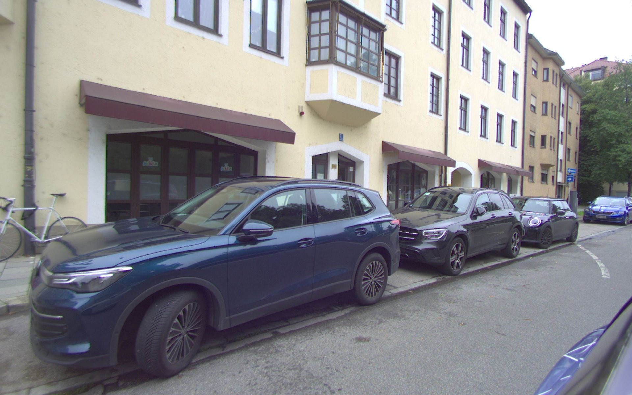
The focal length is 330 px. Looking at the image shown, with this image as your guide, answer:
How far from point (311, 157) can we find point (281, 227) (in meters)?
7.30

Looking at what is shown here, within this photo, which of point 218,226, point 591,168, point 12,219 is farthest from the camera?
point 591,168

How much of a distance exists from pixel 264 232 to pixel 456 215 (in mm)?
3964

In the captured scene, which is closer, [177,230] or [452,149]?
[177,230]

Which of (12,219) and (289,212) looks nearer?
(289,212)

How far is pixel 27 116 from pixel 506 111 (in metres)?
24.9

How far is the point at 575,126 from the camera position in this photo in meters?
36.3

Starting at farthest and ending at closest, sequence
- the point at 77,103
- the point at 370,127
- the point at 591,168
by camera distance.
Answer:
the point at 591,168
the point at 370,127
the point at 77,103

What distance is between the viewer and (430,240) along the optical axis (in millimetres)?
5869

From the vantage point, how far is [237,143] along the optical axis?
30.3ft

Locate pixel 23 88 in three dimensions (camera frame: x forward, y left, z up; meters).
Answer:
(5.90, 5.21, 1.82)

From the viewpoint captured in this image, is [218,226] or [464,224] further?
[464,224]

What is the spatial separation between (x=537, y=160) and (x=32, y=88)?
31717 mm

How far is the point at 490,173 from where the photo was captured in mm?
21586

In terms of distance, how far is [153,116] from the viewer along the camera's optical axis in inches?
261

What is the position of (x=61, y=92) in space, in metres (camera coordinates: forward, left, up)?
(6.29, 4.83, 1.87)

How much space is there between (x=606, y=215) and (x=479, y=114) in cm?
809

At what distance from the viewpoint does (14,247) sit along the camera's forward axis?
19.3 ft

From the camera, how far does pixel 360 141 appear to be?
40.0 ft

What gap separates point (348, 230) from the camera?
4.10 metres

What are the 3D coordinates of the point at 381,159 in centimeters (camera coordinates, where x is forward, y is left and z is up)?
(1319, -279, 134)

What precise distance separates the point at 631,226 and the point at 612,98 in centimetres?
3624

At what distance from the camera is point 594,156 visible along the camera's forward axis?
144 ft
